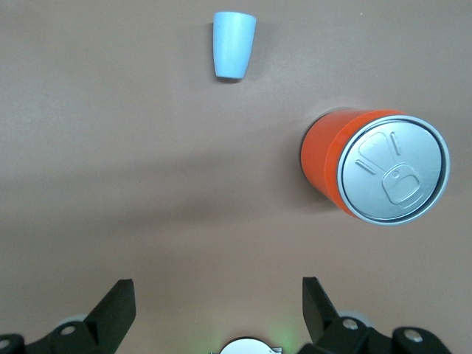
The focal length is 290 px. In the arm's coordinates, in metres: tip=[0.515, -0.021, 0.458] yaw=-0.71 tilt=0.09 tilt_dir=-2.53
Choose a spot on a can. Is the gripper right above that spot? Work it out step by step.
Can: at (379, 162)
Where the gripper would land: (235, 161)
Gap right in the image ≈ 0.216 m
Gap up in the image ≈ 0.026 m
Image right, in the arm's axes = (cos(yaw), sin(yaw)) = (cos(-0.71), sin(-0.71)) = (0.758, -0.652)
Image up, in the arm's axes = (-sin(yaw), cos(yaw)) = (0.652, 0.758)
Move = gap right · image right + gap up · image up = 0.216 · (0.758, -0.652) + 0.026 · (0.652, 0.758) = (0.181, -0.121) m
Goal = tip + move = (0.515, -0.021) + (0.181, -0.121) = (0.696, -0.142) m
Length of the move = √(0.181² + (-0.121)²) = 0.218 m
Lined up (within 0.02 m)? 0.218 ≥ 0.02, so no
